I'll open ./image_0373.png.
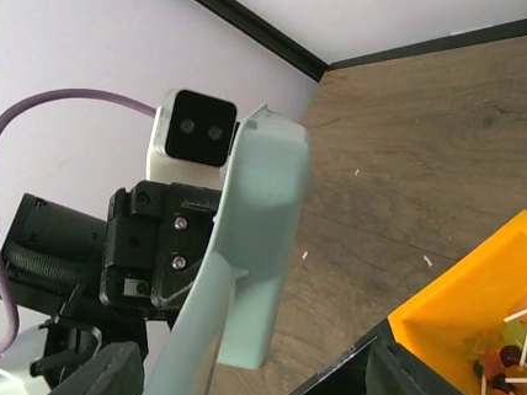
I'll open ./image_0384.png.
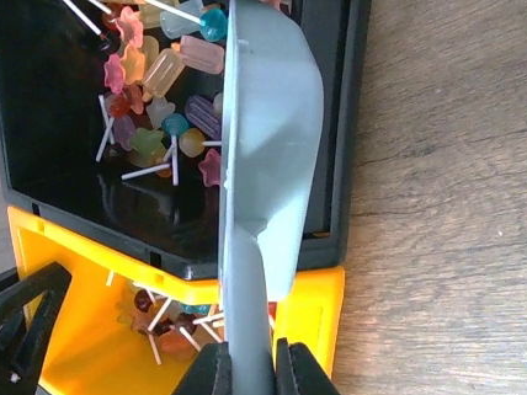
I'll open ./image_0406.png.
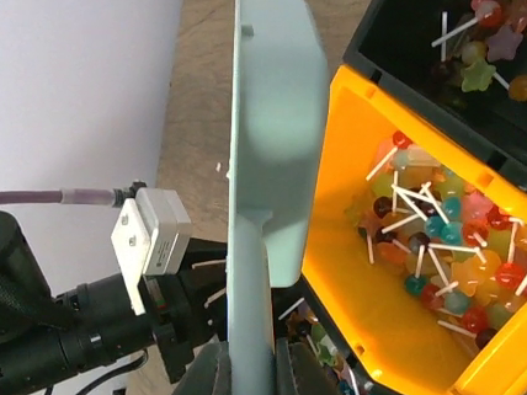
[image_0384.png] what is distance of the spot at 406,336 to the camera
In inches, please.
It's 8.9 inches away.
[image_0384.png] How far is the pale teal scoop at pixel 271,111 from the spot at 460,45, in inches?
3.8 inches or so.
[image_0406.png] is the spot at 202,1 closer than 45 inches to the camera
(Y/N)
Y
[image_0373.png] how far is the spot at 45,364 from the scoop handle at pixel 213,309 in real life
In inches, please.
Approximately 11.3 inches.
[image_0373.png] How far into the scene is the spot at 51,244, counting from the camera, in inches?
Its depth is about 11.7 inches.
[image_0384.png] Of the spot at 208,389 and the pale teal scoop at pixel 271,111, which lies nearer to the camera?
The spot at 208,389 sits closer.
